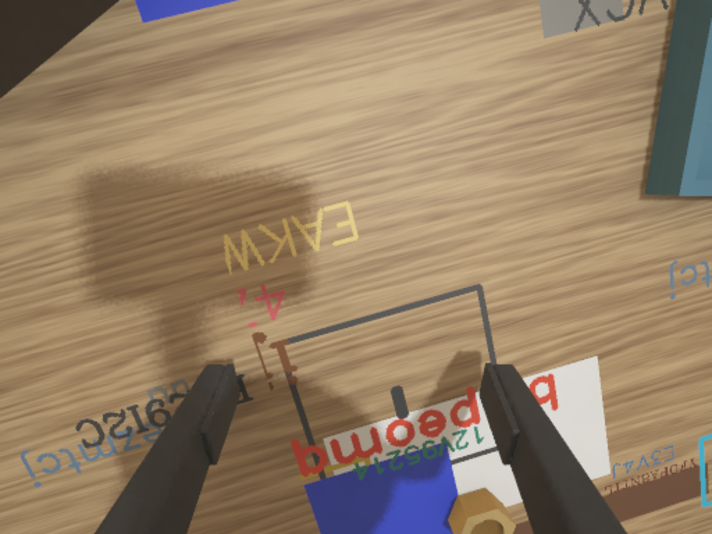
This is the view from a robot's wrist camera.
How far is the nut near (477, 511) from where the fingertips are?
A) 18.5 centimetres B) 6.8 centimetres C) 30.4 centimetres D) 11.2 centimetres
B)

Please report the distance between the fingertips and the point at (641, 63).
A) 2.8 centimetres B) 1.3 centimetres C) 13.1 centimetres D) 6.0 centimetres
C)

Before grasping the point at (270, 256), does the gripper need to go left?
A) Yes B) No
A)

In this picture, the point at (248, 150) is left of the gripper or right?
A) right B) left
B)

